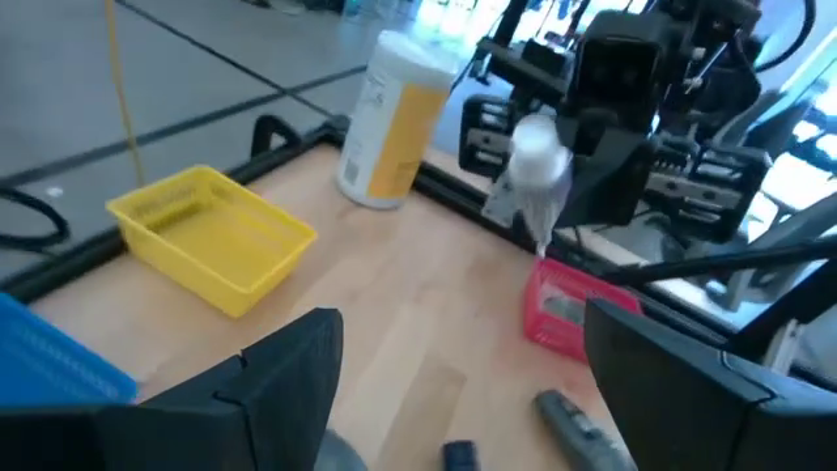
Is the white cap within 1.9 cm of the gripper's line of approach?
[A] Yes [B] No
[B] No
The blue bin at (54,373) within 20 cm of the fingers' ends?
[A] Yes [B] No
[B] No
In the approach direction, what's the distance between the fingertips and the yellow bin at (202,228)?
[A] 17.4 cm [B] 33.3 cm
[B] 33.3 cm
How far sideways must you move the gripper to be aligned with the yellow bin at (202,228)?
[A] left by 24.8 cm [B] right by 24.8 cm
[A] left by 24.8 cm
find the forward offset of the white cap from the fingertips along the tool axis
[A] 3.2 cm [B] 6.8 cm
[B] 6.8 cm
